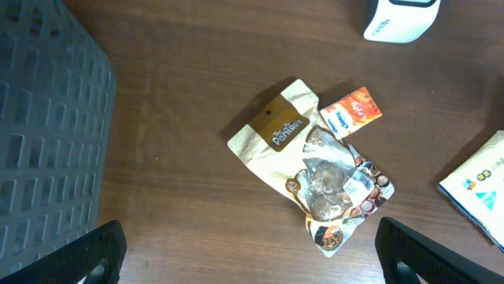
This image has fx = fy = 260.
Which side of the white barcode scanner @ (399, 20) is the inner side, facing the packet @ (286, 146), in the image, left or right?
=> left
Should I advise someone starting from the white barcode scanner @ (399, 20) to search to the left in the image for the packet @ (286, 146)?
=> yes
